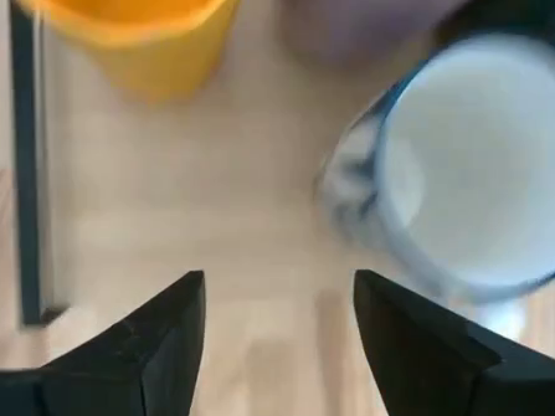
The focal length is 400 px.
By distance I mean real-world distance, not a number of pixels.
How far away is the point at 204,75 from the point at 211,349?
258 millimetres

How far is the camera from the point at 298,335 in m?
0.38

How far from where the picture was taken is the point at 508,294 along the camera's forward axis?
140 millimetres

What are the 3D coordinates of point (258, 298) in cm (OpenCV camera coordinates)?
(-1.1, 5.3, 23.2)

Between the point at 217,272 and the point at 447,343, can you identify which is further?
the point at 217,272

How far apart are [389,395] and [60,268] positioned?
0.19m

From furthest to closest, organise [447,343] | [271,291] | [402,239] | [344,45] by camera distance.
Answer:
1. [271,291]
2. [344,45]
3. [402,239]
4. [447,343]

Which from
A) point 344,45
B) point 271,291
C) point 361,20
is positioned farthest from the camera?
point 271,291

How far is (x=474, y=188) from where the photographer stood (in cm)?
14.1

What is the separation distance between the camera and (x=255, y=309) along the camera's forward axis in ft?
1.23

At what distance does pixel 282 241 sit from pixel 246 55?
11.0 cm

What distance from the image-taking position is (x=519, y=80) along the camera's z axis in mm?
141

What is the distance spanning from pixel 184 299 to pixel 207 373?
317mm

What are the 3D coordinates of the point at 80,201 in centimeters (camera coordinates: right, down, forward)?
(-11.0, -0.3, 21.4)

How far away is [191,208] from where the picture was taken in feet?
0.74

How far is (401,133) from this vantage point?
0.14m

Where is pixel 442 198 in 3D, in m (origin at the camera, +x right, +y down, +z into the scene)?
(0.055, -0.003, 0.139)

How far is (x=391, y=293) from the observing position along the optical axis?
0.09 metres

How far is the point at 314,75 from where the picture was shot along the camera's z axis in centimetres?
24.0

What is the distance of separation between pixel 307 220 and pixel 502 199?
4.49 inches

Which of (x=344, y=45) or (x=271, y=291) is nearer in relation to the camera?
(x=344, y=45)

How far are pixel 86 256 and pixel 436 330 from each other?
195 mm
